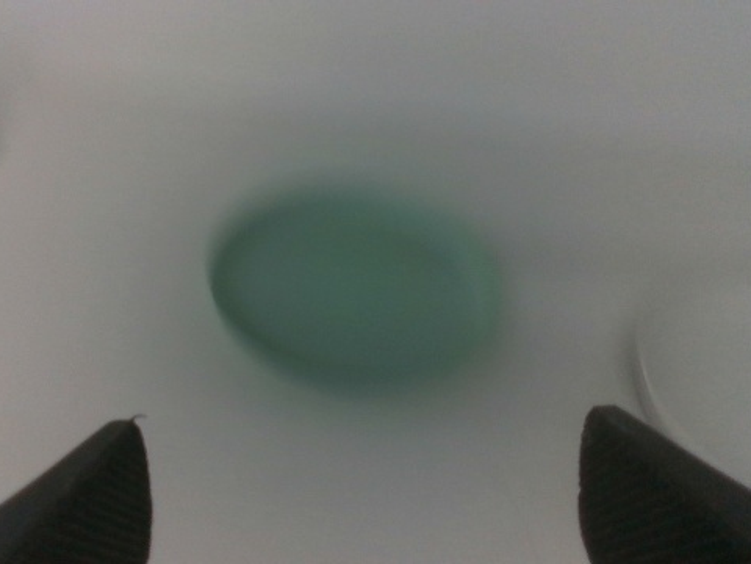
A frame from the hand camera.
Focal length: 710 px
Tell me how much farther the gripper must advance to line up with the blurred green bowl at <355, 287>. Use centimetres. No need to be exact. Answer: 36
